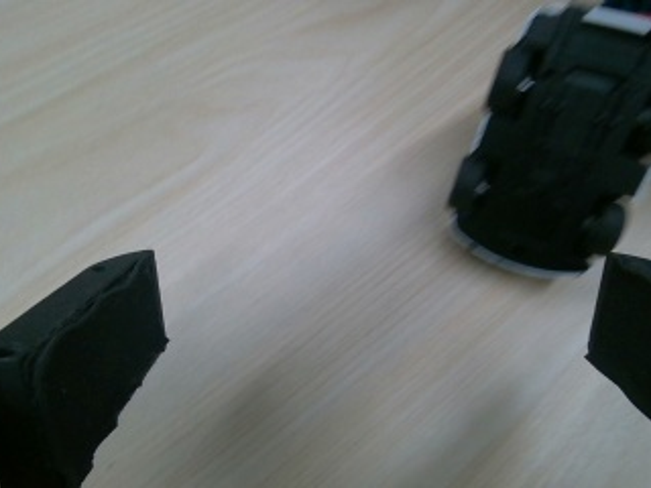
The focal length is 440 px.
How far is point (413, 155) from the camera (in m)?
0.15
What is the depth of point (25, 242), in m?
0.14
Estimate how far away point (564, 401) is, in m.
0.12
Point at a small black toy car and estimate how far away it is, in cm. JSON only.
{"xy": [588, 106], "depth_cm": 10.7}
